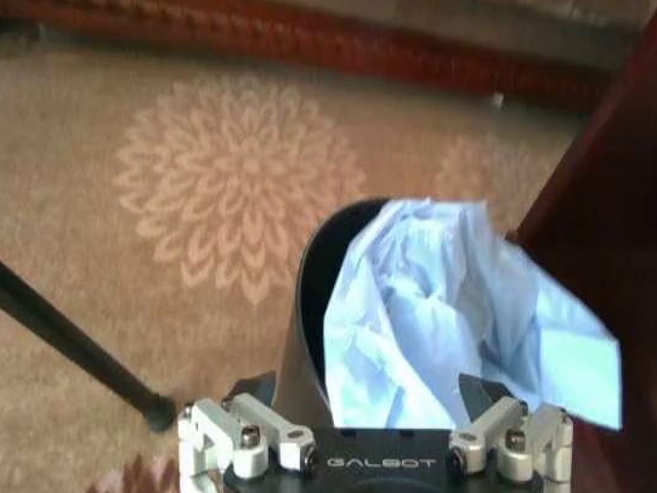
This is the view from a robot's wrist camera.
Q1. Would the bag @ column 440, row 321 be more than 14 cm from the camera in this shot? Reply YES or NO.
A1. YES.

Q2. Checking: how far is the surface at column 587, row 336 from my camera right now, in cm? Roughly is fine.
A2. Estimated at 31 cm.

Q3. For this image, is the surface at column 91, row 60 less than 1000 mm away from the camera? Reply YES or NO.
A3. YES.

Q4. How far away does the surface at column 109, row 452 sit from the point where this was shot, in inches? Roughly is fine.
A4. Maybe 18 in.

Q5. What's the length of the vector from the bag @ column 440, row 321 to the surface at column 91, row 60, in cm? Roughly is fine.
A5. About 81 cm apart.

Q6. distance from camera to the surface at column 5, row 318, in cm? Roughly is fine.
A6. 52 cm or so.

